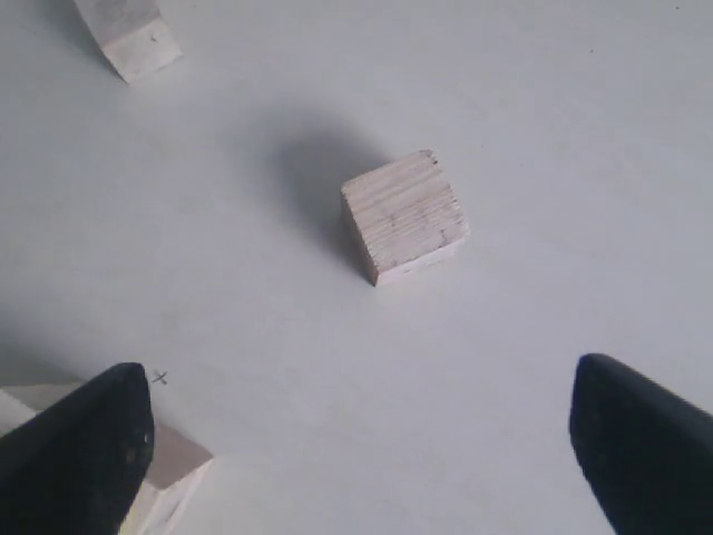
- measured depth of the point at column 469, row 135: 32.9 cm
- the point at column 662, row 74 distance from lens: 33.8 cm
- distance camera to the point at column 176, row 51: 33.8 cm
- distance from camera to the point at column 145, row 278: 31.0 cm
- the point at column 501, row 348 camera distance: 29.9 cm
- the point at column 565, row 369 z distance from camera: 29.6 cm
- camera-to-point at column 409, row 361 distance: 29.7 cm
